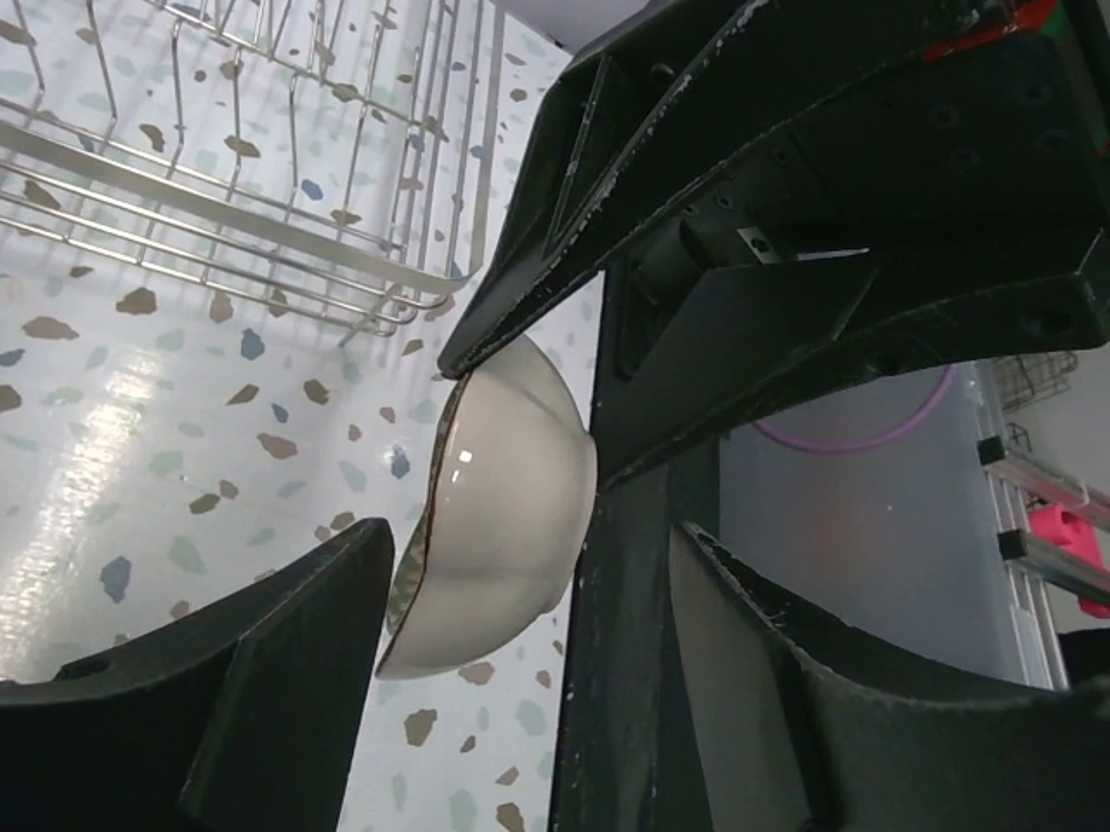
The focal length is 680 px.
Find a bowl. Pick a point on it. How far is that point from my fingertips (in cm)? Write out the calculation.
Where the fingertips would meet: at (528, 533), depth ≈ 14.8 cm
Bowl: at (495, 505), depth ≈ 14.4 cm
Ahead = object depth - fingertip depth = 14.4 - 14.8 = -0.4 cm
Right of the fingertips ≈ -0.7 cm
Down from the fingertips ≈ -0.7 cm
Total distance = sqrt(ahead^2 + right^2 + down^2) = sqrt((-0.4)^2 + (-0.7)^2 + (-0.7)^2) = 1.1 cm
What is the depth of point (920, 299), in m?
0.138
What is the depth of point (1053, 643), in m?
0.710
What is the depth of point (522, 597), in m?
0.156
